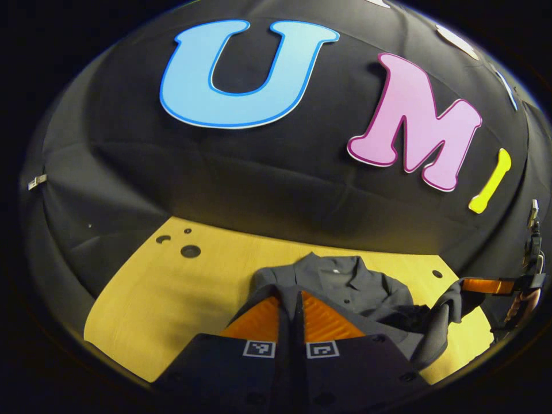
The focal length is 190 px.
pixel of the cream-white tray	Not in frame
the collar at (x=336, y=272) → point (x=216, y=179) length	16.0 inches
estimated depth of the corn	Not visible
